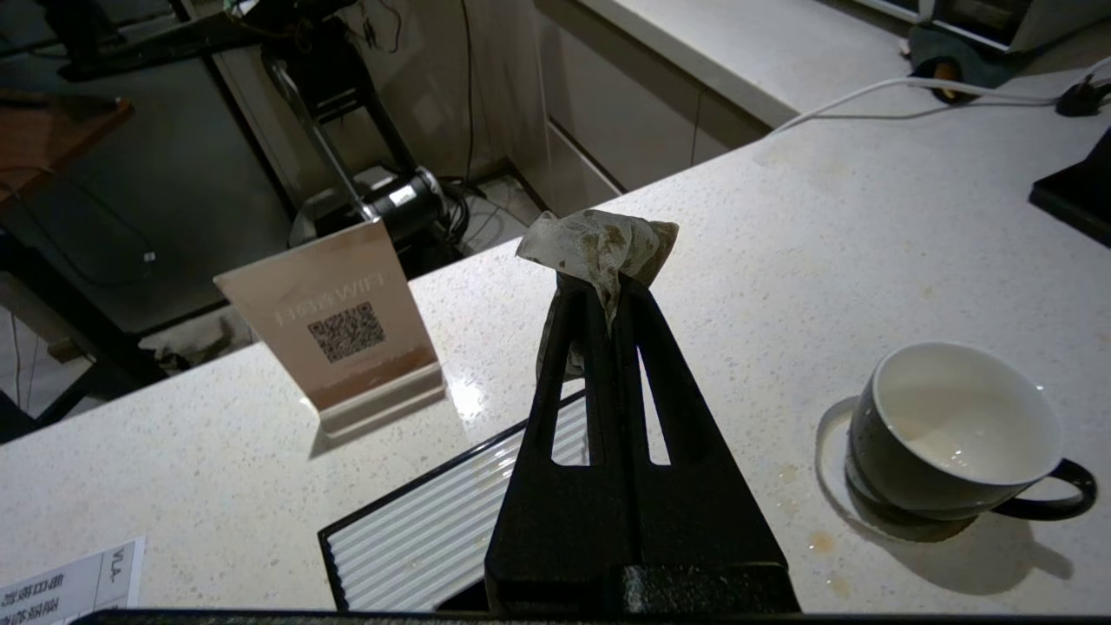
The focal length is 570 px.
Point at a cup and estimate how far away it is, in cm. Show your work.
Position in the image: (955, 430)
Endpoints: (971, 348), (971, 517)
Size in the image = 517 - 348 = 169 px
Real size ≈ 9.5 cm
Distance = focal length * real size / size in the image = 570 * 9.5 / 169 = 32.0 cm
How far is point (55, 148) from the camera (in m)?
0.799
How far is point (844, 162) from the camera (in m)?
0.588
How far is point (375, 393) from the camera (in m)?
0.445
